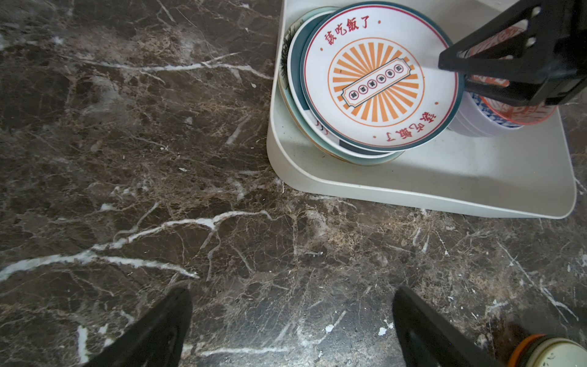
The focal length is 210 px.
Could you estimate how far pixel column 429, row 153 is from the camera (cm)? -> 29.1 cm
I'd like the distance from the camera to pixel column 439, row 37. (Unit: cm) -> 24.0 cm
is the camera less than 9 cm away from pixel column 284, row 15
Write 1 for yes and 0 for no. -> 0
Depth of pixel column 363, row 207 from the viewer (cm)? -> 25.1 cm
I'm wondering how far pixel column 429, row 153 is from pixel column 284, row 15. (Unit: cm) -> 24.9 cm
What distance separates pixel column 439, row 37 from pixel column 243, row 182 (cm)? -> 27.5 cm
